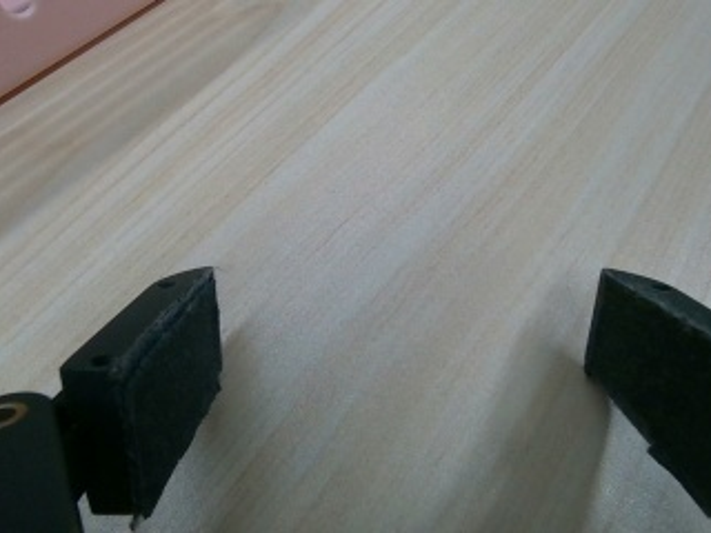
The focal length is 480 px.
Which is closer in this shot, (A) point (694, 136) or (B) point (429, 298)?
(B) point (429, 298)

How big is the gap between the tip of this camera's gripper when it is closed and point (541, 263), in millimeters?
35

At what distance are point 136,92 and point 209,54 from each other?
0.084 ft

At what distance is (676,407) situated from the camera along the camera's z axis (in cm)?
7.0

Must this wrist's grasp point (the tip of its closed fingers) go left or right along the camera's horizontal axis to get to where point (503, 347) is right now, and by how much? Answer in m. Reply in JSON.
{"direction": "right", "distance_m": 0.022}

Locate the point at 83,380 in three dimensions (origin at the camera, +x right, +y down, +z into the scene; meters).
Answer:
(-0.033, 0.014, 0.059)

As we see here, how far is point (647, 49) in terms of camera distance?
0.152 m

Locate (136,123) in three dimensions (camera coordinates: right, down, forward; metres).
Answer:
(-0.063, -0.041, 0.138)

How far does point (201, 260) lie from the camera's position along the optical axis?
117 millimetres

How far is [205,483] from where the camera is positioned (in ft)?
0.309

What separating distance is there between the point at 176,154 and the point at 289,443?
0.083m

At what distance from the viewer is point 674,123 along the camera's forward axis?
13.7 centimetres

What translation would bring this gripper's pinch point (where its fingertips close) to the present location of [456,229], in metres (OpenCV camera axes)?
(0.014, -0.017, 0.008)

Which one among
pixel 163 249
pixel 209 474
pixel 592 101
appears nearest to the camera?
pixel 209 474

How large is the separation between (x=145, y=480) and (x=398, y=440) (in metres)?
0.050

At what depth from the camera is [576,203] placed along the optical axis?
12.5cm

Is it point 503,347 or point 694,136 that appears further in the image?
point 694,136

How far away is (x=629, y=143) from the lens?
5.28 inches

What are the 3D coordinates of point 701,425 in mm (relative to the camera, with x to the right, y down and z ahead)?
(48, 22, 65)

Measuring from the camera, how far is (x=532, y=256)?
0.117m

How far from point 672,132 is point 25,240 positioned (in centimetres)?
17.7

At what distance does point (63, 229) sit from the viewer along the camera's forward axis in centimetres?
12.2

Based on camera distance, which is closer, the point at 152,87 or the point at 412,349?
the point at 412,349

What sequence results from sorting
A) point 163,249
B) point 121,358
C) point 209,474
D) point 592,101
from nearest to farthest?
point 121,358 → point 209,474 → point 163,249 → point 592,101

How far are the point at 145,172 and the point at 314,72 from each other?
0.058m

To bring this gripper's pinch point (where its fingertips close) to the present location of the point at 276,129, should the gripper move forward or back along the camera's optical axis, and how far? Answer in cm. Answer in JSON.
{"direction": "forward", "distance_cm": 2.3}

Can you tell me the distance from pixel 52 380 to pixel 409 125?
0.109 m
